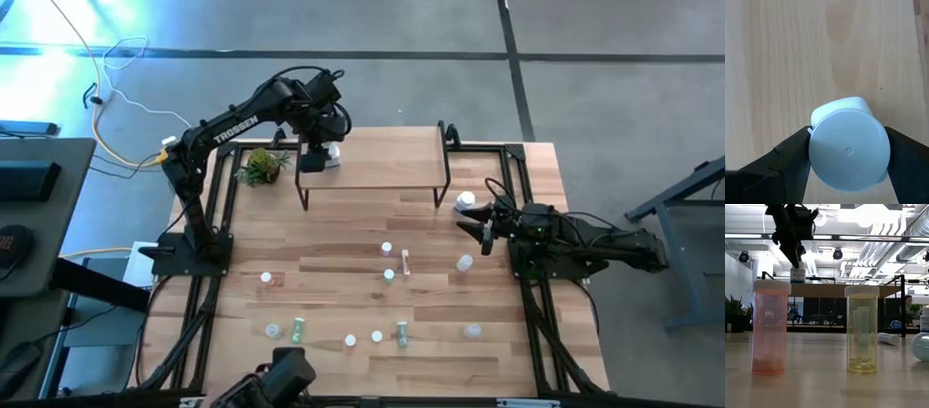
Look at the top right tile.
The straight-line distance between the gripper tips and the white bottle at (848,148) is 0.9 inches.
